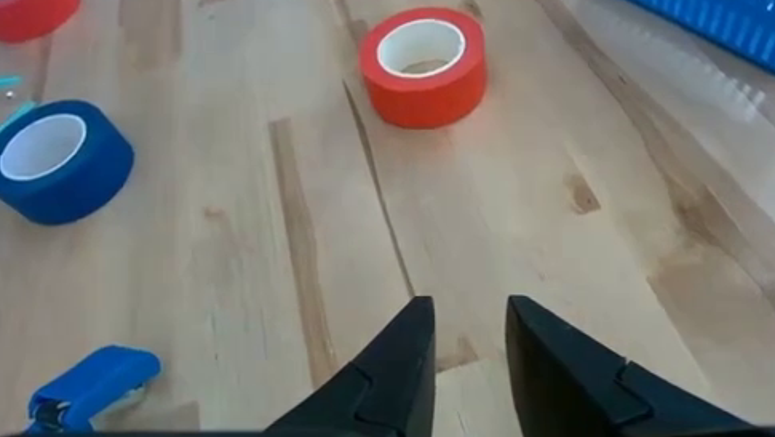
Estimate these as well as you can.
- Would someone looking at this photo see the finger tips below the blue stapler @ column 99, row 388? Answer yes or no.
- No.
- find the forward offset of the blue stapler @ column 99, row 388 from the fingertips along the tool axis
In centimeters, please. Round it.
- 5 centimeters.
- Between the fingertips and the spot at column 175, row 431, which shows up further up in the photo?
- The fingertips.
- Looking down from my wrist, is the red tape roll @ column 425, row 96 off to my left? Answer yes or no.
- Yes.
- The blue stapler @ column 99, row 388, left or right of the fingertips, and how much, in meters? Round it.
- Left: 0.12 meters.
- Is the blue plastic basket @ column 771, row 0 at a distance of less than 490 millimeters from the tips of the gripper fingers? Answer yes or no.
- Yes.
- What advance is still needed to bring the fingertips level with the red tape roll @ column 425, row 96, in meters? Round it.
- 0.15 meters.
